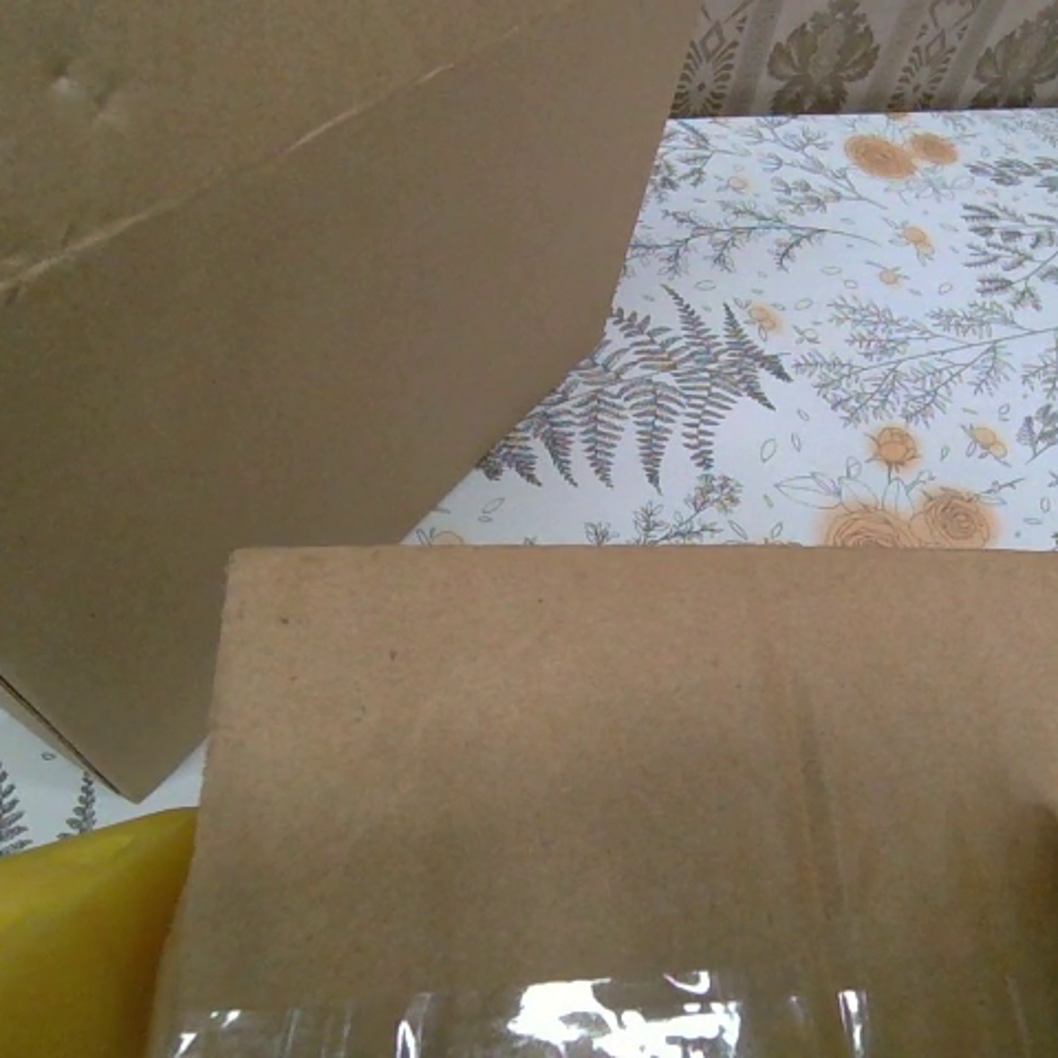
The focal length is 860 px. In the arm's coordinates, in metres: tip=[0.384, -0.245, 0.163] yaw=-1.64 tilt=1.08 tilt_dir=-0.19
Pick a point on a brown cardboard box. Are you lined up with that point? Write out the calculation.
Brown cardboard box: pixel (807, 770)
Spot straight below the gripper: (647, 844)
Offset right in the image ≈ 0.015 m
Offset up in the image ≈ 0.005 m
Image right, in the arm's axes = (cos(yaw), sin(yaw)) = (cos(-1.64), sin(-1.64)) = (-0.069, -0.998)
Image up, in the arm's axes = (-sin(yaw), cos(yaw)) = (0.998, -0.069)
Move = offset right × image right + offset up × image up = 0.015 × (-0.069, -0.998) + 0.005 × (0.998, -0.069) = (0.004, -0.015) m
New position = tip + move = (0.384, -0.245) + (0.004, -0.015) = (0.388, -0.260) m
Distance to move = √(0.004² + (-0.015)²) = 0.016 m
Lined up (within 0.02 m)? 0.016 < 0.02, so yes
